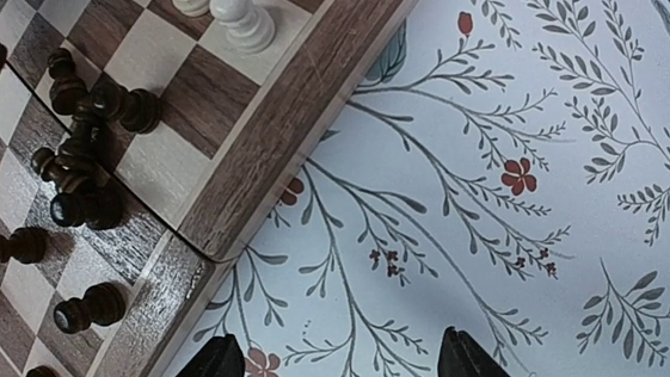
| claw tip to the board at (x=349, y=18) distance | 10.2 centimetres |
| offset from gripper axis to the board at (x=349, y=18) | right 0.4 centimetres, then up 7.0 centimetres |
